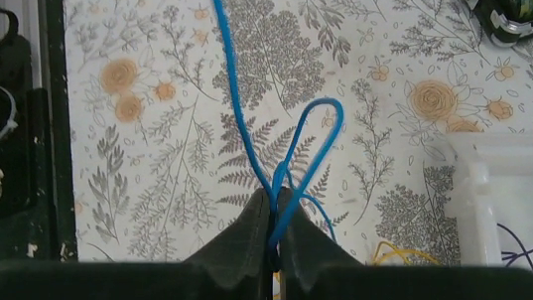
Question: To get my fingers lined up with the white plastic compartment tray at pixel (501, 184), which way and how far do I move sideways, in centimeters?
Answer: Right: 17.8cm.

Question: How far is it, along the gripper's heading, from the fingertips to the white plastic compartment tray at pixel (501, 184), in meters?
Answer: 0.094m.

